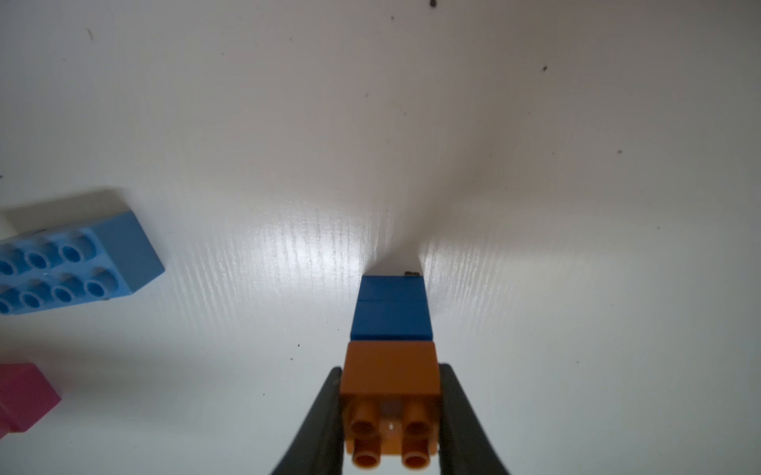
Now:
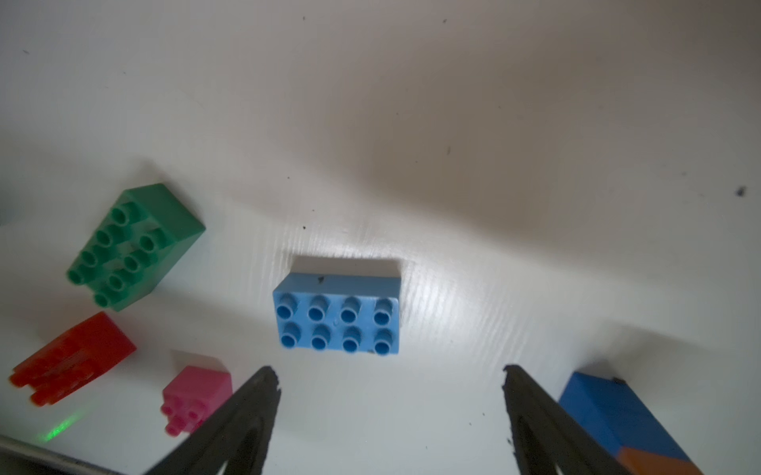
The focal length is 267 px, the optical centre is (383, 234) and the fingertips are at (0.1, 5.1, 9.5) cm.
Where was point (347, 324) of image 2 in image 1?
[47, 272]
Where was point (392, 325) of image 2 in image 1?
[104, 261]
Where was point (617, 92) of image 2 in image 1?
out of view
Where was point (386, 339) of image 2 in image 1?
[97, 278]
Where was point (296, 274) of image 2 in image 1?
[23, 234]
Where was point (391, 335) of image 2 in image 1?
[112, 274]
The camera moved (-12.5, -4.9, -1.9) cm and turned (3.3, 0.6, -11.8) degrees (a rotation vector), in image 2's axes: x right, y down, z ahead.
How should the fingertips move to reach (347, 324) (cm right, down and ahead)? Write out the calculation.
Match in image 1: (47, 272)
Lens distortion: small
Without the rotation = (47, 272) rotated by (-3.3, -0.6, 11.8) degrees = (37, 217)
Shift in x = 37 - 347 = -310 px
Pixels from centre = 37 - 383 = -346 px
Depth = (focal length · move right - pixels from centre · move ahead) / shift = (267 · (-12.5) - (-346) · (-1.9)) / (-310) = (-3337.5 - 657.4) / (-310) = -3994.9 / (-310) = 12.9 cm
Right of the camera ≈ -1.8 cm
Down from the camera ≈ 4.1 cm
Offset = (right, down, depth) - fingertips = (-1.8, 4.1, 12.9) - (0.1, 5.1, 9.5) = (-1.9, -1.0, 3.4) cm
Between the fingers? no
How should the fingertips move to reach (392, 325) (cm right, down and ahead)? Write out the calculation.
Match in image 1: (104, 261)
Lens distortion: small
Without the rotation = (104, 261) rotated by (-3.3, -0.6, 11.8) degrees = (97, 218)
Shift in x = 97 - 392 = -295 px
Pixels from centre = 97 - 383 = -286 px
Depth = (focal length · move right - pixels from centre · move ahead) / shift = (267 · (-12.5) - (-286) · (-1.9)) / (-295) = (-3337.5 - 543.4) / (-295) = -3880.9 / (-295) = 13.2 cm
Right of the camera ≈ 0.5 cm
Down from the camera ≈ 4.2 cm
Offset = (right, down, depth) - fingertips = (0.5, 4.2, 13.2) - (0.1, 5.1, 9.5) = (0.4, -0.9, 3.7) cm
Between the fingers? no
